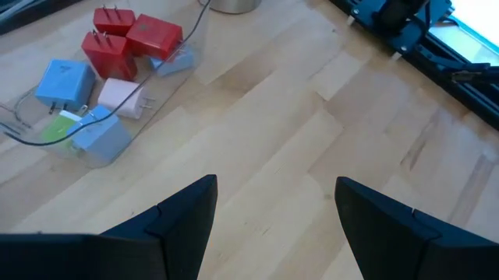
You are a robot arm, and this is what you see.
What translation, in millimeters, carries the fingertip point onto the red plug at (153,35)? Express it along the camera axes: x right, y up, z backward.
[-134, 154, -206]
